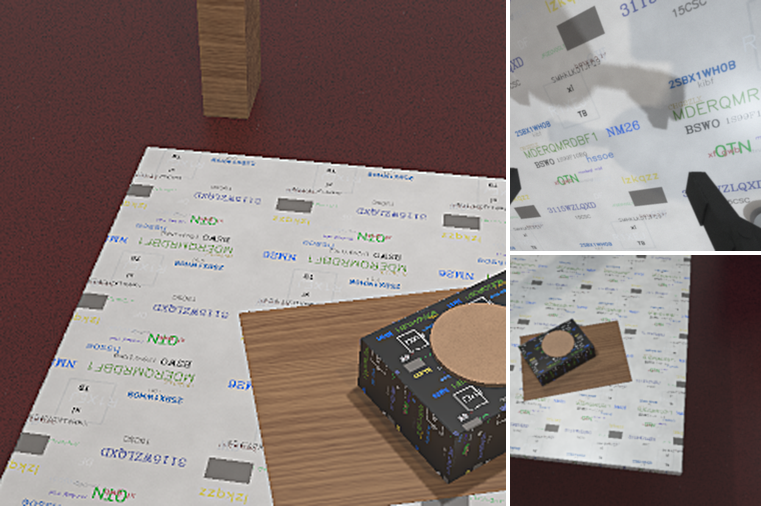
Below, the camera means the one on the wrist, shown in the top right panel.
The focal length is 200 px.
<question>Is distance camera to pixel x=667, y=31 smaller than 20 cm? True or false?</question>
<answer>true</answer>
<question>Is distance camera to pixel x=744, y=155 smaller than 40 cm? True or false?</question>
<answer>true</answer>
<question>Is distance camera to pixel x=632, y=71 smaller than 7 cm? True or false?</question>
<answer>false</answer>
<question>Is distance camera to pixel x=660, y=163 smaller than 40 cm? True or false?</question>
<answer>true</answer>
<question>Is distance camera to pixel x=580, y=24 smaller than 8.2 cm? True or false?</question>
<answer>false</answer>
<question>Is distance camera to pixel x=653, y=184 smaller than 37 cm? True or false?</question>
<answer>true</answer>
